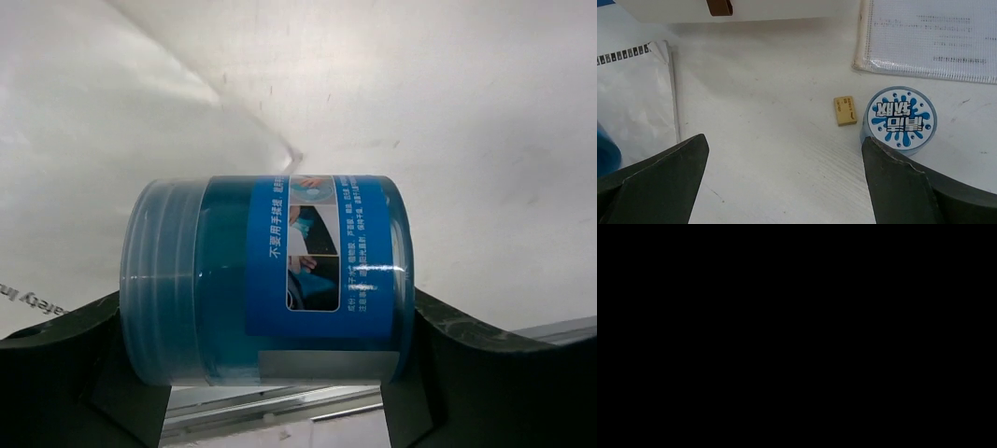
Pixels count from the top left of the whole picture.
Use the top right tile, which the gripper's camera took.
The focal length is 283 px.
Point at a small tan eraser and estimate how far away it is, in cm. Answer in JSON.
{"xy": [845, 111], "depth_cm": 32.6}
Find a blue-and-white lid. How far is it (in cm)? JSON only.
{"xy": [899, 118], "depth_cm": 25.7}
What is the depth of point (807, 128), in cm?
33.8
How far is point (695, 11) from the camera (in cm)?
29.3
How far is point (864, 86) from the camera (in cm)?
34.5
